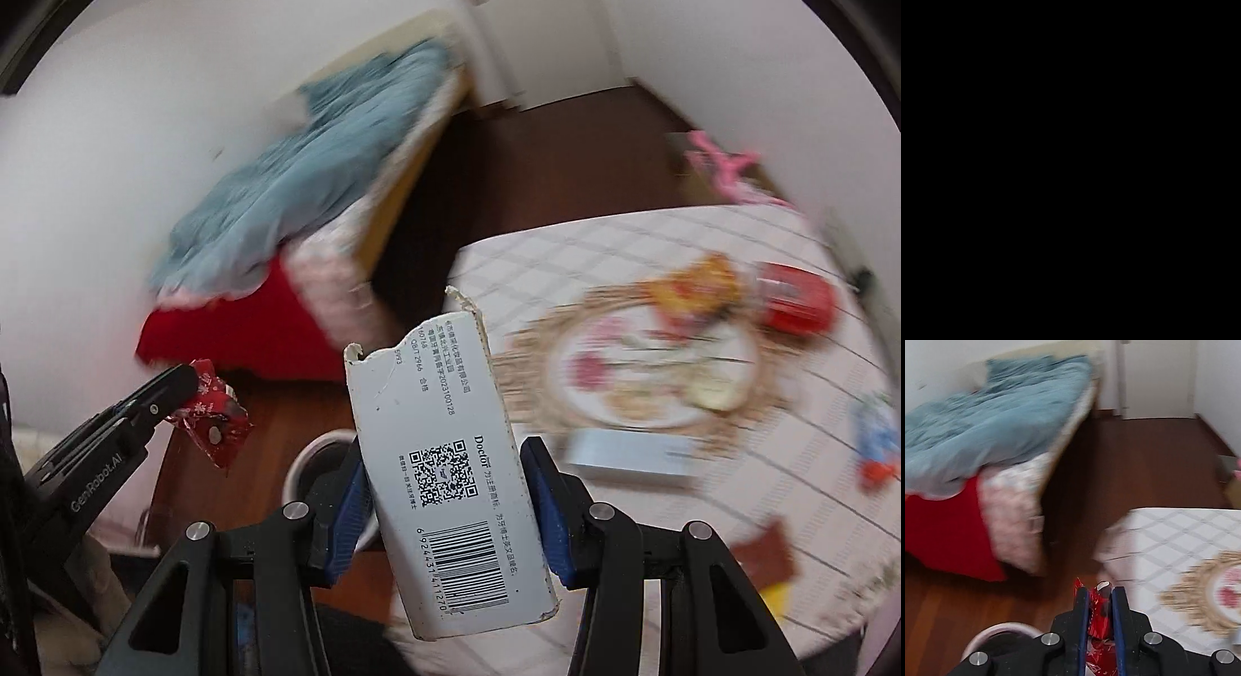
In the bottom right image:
The actual distance between the table near column 1173, row 533 and the point at column 1130, row 595 is close to 0.18 metres.
Between the point at column 1130, row 595 and the table near column 1173, row 533, the greater distance from the camera belongs to the table near column 1173, row 533.
Between the point at column 1054, row 363 and the point at column 1072, row 413, the distance is 1.30 metres.
The scene depth at the point at column 1093, row 657 is 0.10 metres.
